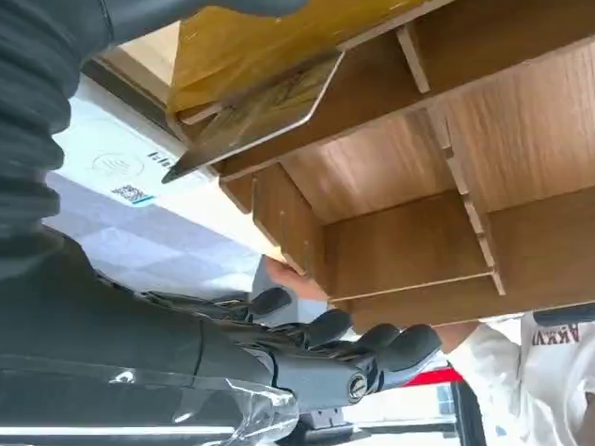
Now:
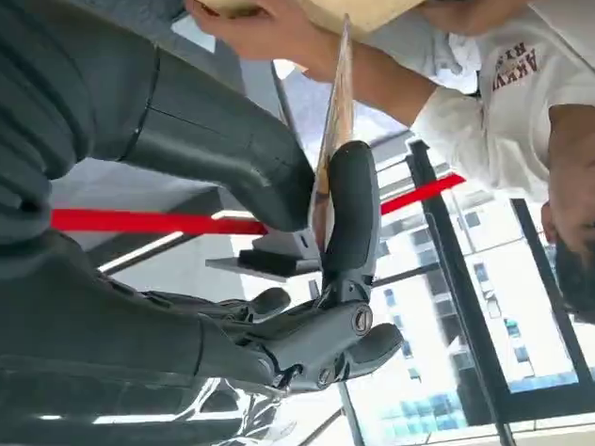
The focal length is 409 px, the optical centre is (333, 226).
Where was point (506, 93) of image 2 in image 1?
[544, 353]
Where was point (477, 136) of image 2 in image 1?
[511, 384]
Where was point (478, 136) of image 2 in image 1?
[512, 385]
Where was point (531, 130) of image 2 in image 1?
[566, 401]
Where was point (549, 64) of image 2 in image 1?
[590, 344]
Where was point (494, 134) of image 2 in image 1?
[528, 389]
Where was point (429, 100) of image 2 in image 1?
[472, 335]
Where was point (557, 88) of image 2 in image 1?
out of view
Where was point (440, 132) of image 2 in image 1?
[474, 369]
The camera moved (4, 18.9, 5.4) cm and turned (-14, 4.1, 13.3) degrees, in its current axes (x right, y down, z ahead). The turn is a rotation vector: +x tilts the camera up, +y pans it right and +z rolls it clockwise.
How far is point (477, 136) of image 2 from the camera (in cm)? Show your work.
In image 1: (511, 384)
Lens distortion: small
Corrected for the turn = (511, 384) rotated by (14, -4.1, -13.3) degrees = (488, 238)
Shift in y = 238 − 136 = 102 px
Pixels from centre = 238 − 226 = 12 px
Depth = (focal length × move down − pixels from centre × move ahead) ÷ shift = (409 × 18.9 − 12 × 5.4) ÷ 102 = (7730.1 − 64.8) ÷ 102 = 7665.3 ÷ 102 = 75.2 cm
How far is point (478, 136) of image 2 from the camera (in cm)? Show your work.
In image 1: (512, 385)
Lens distortion: small
Corrected for the turn = (512, 385) rotated by (14, -4.1, -13.3) degrees = (489, 238)
Shift in y = 238 − 136 = 102 px
Pixels from centre = 238 − 226 = 12 px
Depth = (focal length × move down − pixels from centre × move ahead) ÷ shift = (409 × 18.9 − 12 × 5.4) ÷ 102 = (7730.1 − 64.8) ÷ 102 = 7665.3 ÷ 102 = 75.2 cm
